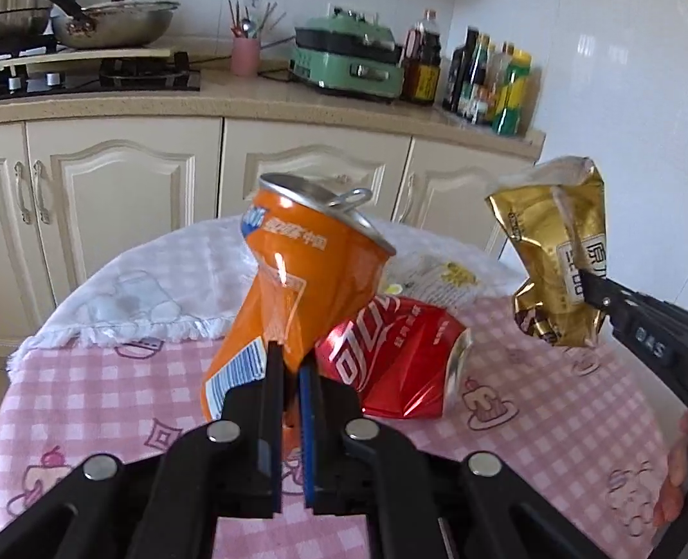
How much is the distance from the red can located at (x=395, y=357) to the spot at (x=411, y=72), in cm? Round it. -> 101 cm.
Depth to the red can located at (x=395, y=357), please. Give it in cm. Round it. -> 25 cm.
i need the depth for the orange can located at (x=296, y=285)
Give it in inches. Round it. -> 4 in.
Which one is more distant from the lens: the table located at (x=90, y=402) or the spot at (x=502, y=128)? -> The spot at (x=502, y=128).
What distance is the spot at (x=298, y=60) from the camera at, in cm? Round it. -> 92 cm.
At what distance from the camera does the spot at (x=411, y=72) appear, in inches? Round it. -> 40 in.
